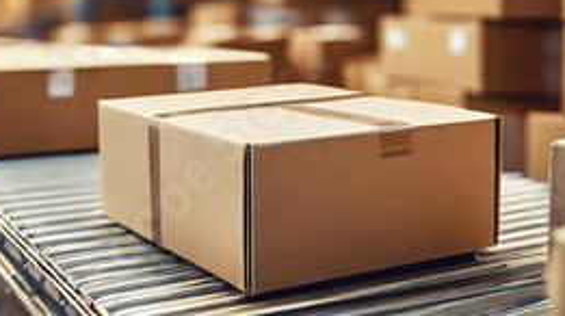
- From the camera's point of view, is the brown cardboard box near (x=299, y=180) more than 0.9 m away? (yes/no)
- Yes
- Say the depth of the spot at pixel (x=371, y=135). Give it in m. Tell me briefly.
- 1.42 m from the camera.
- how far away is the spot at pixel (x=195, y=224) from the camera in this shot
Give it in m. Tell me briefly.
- Approximately 1.45 m.
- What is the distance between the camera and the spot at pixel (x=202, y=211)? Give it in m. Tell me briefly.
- 1.43 m.
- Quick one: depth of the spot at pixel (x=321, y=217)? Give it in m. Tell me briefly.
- Somewhere near 1.40 m.
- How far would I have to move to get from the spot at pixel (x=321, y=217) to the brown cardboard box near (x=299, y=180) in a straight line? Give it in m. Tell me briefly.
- 0.05 m
